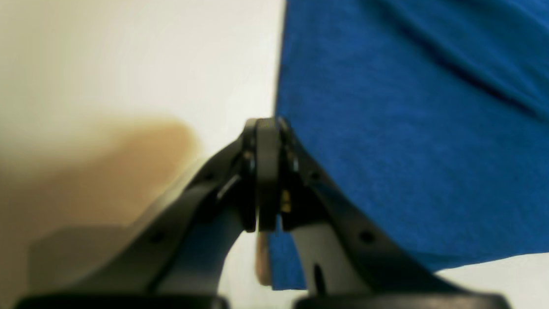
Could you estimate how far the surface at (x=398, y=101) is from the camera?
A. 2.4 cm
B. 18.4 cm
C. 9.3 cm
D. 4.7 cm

B. 18.4 cm

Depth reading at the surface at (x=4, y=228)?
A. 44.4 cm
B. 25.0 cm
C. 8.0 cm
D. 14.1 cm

D. 14.1 cm

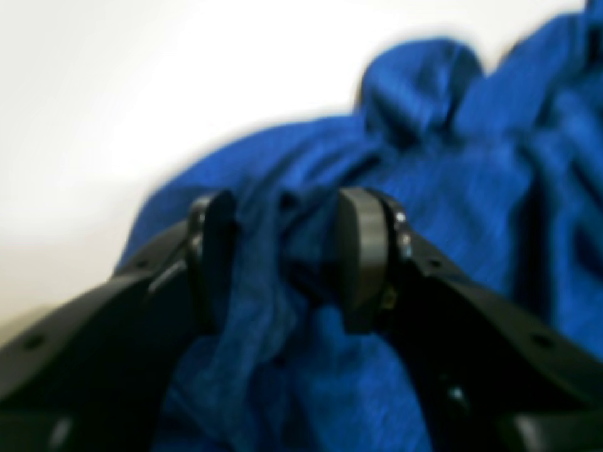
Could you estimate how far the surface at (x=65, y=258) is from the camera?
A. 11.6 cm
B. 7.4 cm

A. 11.6 cm

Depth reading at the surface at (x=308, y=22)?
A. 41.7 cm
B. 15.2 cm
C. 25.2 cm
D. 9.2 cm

B. 15.2 cm

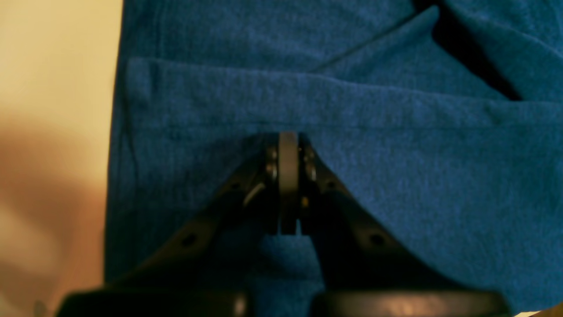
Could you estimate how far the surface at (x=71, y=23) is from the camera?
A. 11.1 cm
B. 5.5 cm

A. 11.1 cm

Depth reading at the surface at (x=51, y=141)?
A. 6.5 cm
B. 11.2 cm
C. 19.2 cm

B. 11.2 cm

